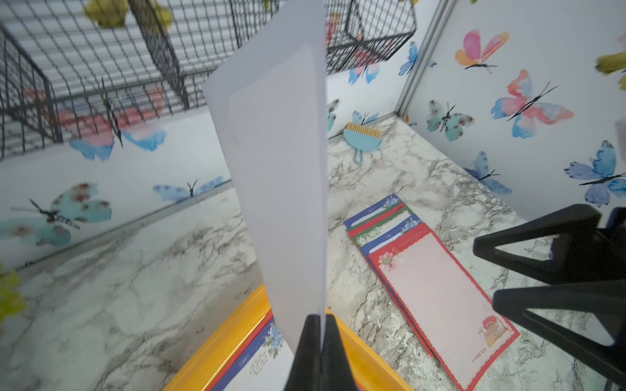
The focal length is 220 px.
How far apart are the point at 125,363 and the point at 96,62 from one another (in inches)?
14.78

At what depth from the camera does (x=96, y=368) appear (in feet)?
1.011

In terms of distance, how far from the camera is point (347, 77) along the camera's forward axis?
544 millimetres

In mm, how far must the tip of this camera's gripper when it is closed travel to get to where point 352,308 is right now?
342

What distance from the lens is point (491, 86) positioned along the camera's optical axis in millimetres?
587

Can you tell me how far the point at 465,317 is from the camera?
0.418 metres

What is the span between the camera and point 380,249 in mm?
471

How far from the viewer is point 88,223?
0.379m

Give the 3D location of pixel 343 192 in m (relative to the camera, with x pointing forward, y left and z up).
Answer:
(0.547, -0.070, 0.015)

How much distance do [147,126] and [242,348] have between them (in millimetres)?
349

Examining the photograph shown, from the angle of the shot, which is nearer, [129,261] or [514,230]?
[514,230]

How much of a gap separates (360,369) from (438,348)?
0.170 m

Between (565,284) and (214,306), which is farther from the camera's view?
(214,306)

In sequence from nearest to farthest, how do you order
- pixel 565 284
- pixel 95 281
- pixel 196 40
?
pixel 565 284 < pixel 196 40 < pixel 95 281

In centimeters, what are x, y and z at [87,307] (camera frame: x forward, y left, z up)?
(34.5, 36.1, -16.0)

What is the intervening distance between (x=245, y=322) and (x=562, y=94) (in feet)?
2.558

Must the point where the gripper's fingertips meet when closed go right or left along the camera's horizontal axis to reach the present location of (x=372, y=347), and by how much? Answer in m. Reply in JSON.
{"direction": "right", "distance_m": 0.096}

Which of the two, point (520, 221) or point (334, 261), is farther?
point (520, 221)

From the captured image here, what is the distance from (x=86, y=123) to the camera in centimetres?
28.5

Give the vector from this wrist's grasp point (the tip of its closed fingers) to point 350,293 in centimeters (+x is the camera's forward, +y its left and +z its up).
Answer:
(32.1, -6.5, -11.6)

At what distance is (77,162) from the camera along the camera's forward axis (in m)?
0.311

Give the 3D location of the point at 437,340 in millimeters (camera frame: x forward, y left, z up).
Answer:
(389, -215, -234)

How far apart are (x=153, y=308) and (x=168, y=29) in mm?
384

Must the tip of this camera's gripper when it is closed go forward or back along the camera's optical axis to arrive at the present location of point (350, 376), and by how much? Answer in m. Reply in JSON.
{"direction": "back", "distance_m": 0.034}

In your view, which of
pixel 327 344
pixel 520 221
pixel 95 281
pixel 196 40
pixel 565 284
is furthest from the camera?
pixel 520 221

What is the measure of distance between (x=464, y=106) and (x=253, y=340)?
2.567ft

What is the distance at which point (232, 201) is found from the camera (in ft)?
1.599
